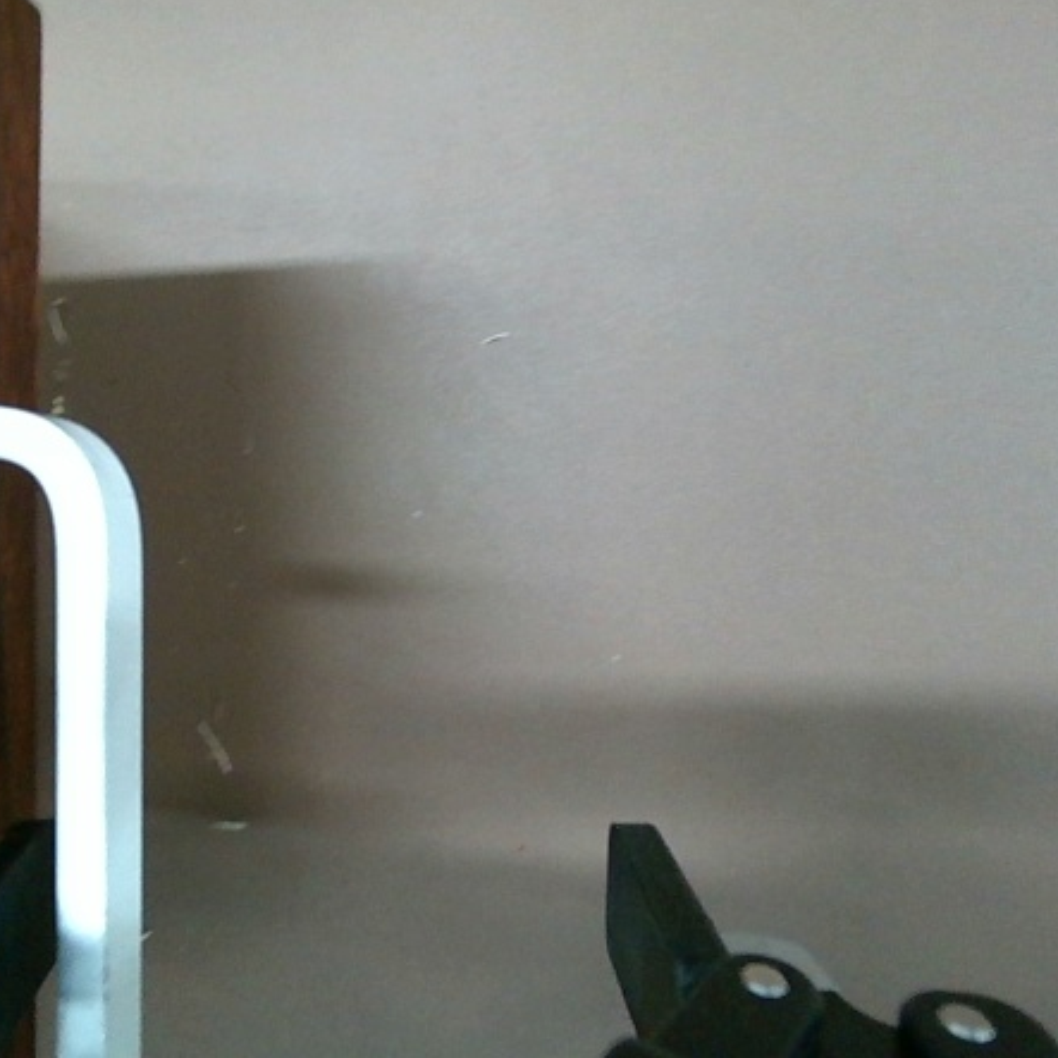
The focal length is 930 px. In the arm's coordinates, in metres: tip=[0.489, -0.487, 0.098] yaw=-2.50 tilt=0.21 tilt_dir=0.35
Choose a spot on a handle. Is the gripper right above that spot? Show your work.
Handle: at (91, 700)
Where the gripper would land: (433, 698)
Error right in the picture ~ -0.026 m
Error up in the picture ~ 0.034 m
Picture right, in the arm's axes = (cos(yaw), sin(yaw)) = (cos(-2.50), sin(-2.50)) = (-0.801, -0.598)
Picture up, in the arm's axes = (-sin(yaw), cos(yaw)) = (0.598, -0.801)
Move = error right * picture right + error up * picture up = -0.026 * (-0.801, -0.598) + 0.034 * (0.598, -0.801) = (0.041, -0.012) m
Goal = tip + move = (0.489, -0.487) + (0.041, -0.012) = (0.530, -0.499) m
Distance to move = sqrt(0.041**2 + (-0.012)**2) = 0.043 m
Lined up (within 0.02 m)? 0.043 >= 0.02, so no
